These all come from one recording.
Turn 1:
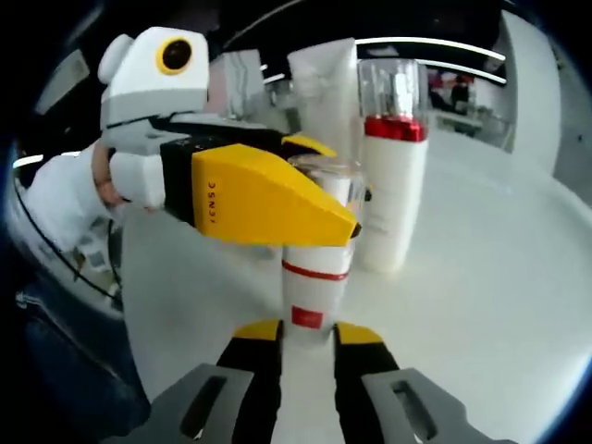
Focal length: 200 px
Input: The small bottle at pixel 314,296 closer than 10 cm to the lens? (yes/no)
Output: yes
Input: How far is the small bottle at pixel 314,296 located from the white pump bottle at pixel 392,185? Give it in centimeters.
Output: 8.1
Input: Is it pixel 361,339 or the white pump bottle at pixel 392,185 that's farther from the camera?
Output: white pump bottle at pixel 392,185
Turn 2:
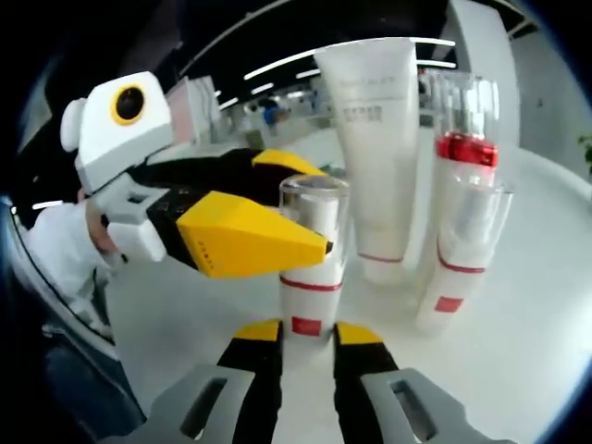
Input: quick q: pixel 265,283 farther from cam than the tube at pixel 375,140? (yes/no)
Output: yes
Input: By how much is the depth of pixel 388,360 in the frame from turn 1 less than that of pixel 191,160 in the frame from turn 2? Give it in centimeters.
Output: 3.0
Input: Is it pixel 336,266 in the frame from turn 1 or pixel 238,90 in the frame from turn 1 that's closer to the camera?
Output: pixel 336,266 in the frame from turn 1
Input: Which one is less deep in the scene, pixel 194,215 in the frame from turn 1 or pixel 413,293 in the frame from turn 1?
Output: pixel 194,215 in the frame from turn 1
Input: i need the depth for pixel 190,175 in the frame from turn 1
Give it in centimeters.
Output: 5.0
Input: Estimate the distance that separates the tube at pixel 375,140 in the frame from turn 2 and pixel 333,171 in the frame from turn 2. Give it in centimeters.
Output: 31.8
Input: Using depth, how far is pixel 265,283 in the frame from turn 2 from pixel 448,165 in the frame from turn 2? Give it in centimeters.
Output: 18.9
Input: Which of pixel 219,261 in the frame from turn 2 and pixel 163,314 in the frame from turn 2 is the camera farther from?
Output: pixel 163,314 in the frame from turn 2
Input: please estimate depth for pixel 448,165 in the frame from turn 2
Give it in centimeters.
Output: 7.9
